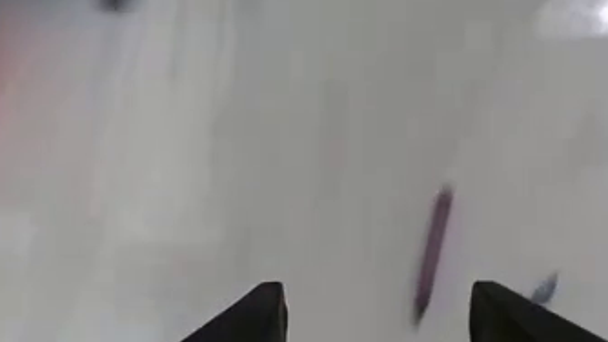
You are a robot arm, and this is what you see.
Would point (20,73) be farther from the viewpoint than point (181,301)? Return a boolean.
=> true
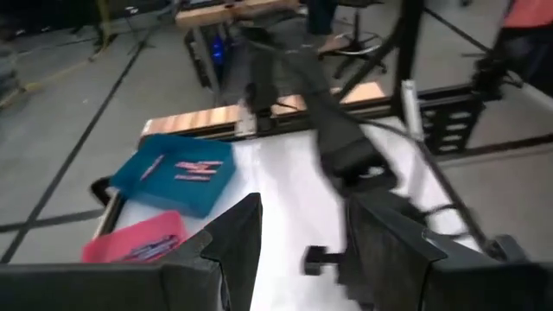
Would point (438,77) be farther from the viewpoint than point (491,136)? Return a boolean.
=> true
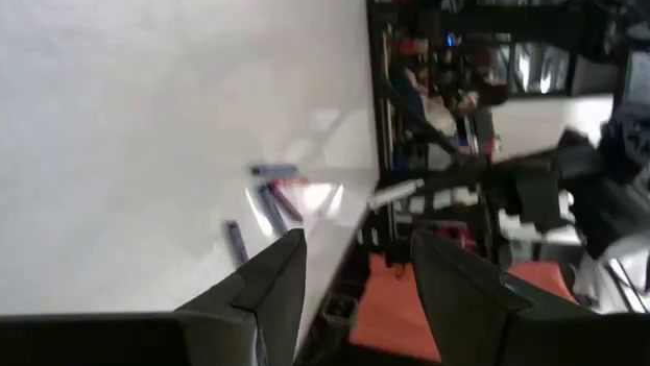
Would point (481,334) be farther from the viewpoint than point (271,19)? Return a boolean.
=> false
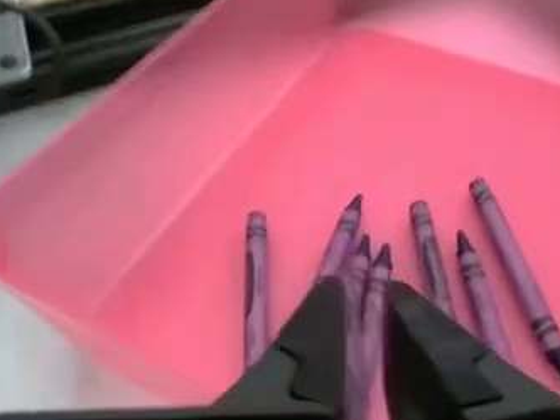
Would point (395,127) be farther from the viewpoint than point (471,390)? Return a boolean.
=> true
